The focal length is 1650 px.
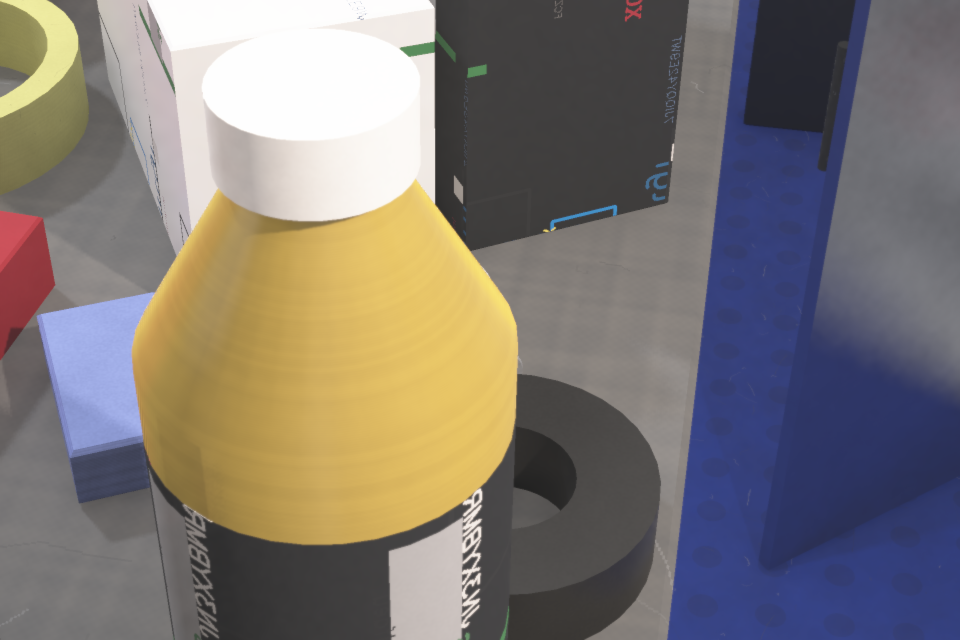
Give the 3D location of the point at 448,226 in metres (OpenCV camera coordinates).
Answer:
(-0.005, -0.014, 0.249)

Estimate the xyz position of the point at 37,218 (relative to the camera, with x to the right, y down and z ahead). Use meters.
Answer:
(-0.113, -0.026, 0.421)

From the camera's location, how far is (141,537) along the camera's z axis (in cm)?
36.6

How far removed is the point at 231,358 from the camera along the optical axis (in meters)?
0.234

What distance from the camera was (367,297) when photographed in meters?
0.231

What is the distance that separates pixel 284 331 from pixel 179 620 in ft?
0.227

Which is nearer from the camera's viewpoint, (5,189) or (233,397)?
(233,397)

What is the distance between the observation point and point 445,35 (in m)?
0.424

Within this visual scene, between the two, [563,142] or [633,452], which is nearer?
[633,452]

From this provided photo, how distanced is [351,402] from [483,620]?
59 millimetres

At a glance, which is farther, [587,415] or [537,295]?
[537,295]

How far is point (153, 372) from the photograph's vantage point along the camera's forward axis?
244mm

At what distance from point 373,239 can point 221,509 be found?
0.047 meters

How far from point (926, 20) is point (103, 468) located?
91.1cm

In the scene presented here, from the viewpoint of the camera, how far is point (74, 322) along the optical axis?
39.9 centimetres

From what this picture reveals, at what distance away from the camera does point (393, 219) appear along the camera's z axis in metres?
0.233

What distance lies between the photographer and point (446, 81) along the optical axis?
0.431 m
